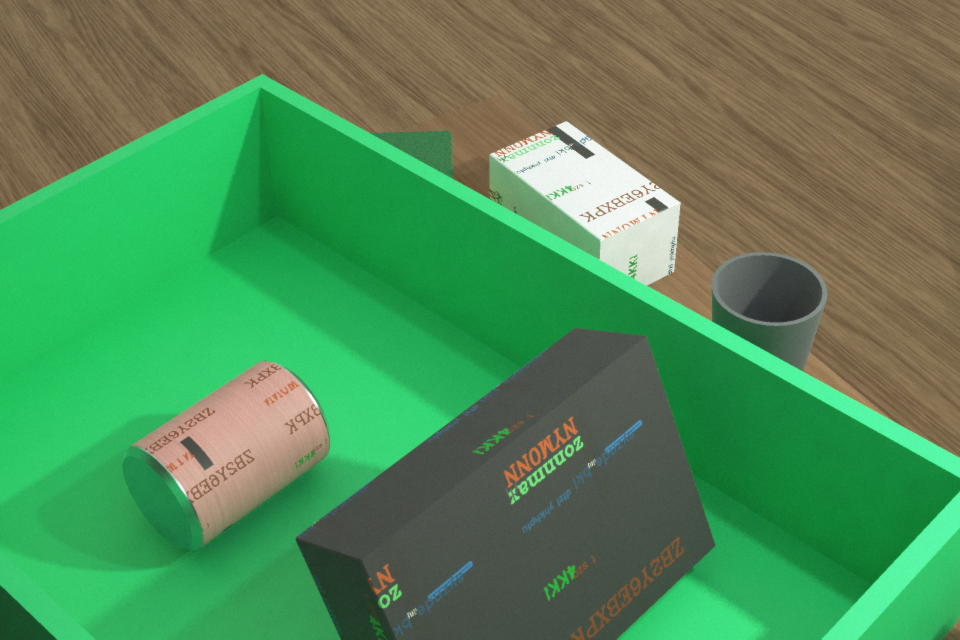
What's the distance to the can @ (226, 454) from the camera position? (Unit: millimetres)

885

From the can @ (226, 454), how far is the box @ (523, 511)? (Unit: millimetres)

204

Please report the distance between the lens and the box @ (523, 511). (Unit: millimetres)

777

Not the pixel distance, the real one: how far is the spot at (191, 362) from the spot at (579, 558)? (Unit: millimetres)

361

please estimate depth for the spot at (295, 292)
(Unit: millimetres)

1098

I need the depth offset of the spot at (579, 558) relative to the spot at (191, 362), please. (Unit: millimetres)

-235

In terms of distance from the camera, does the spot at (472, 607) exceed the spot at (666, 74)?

nope

